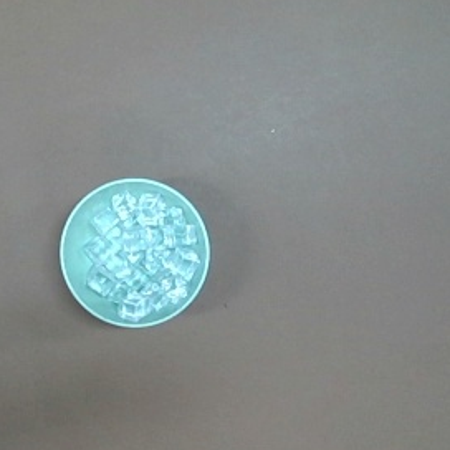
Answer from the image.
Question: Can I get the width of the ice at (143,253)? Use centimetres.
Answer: Best guess: 9.7 centimetres.

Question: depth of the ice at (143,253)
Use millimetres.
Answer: Looks like 591 millimetres.

